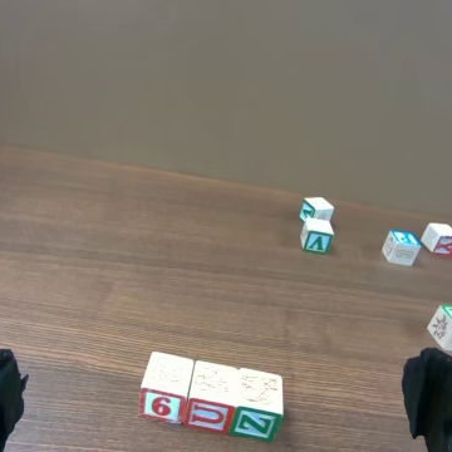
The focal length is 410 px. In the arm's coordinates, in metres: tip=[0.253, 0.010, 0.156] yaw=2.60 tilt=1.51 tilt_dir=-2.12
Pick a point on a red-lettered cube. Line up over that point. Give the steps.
Red-lettered cube: pixel (214, 382)
Going straight down, the gripper lands: below the image
Offset right in the image ≈ 0.020 m
Offset up in the image ≈ 0.112 m
Image right, in the arm's axes = (cos(yaw), sin(yaw)) = (cos(2.60), sin(2.60)) = (-0.857, 0.516)
Image up, in the arm's axes = (-sin(yaw), cos(yaw)) = (-0.516, -0.857)
Move = offset right × image right + offset up × image up = 0.020 × (-0.857, 0.516) + 0.112 × (-0.516, -0.857) = (-0.075, -0.086) m
Target = tip + move = (0.253, 0.010) + (-0.075, -0.086) = (0.178, -0.076) m
Distance to move = √((-0.075)² + (-0.086)²) = 0.114 m
Already lined up (within 0.02 m)? 0.114 ≥ 0.02, so no
